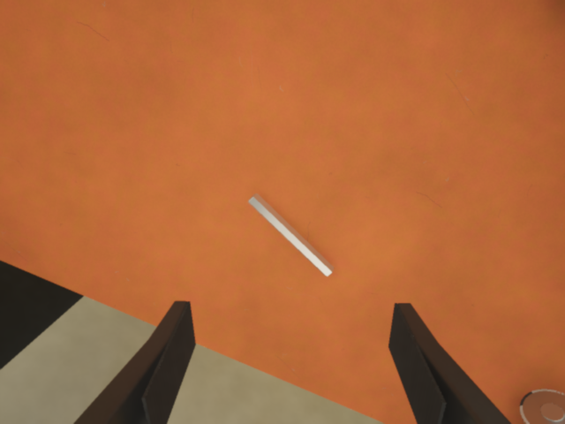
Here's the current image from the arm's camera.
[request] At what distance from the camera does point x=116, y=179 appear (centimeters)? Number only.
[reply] 18.1
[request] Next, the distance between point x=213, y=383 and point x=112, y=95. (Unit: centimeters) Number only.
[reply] 51.4
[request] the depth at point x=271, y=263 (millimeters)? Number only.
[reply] 192
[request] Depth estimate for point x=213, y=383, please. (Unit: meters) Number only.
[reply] 0.542
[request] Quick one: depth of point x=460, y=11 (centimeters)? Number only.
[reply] 14.5
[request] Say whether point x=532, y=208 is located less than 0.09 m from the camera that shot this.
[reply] no
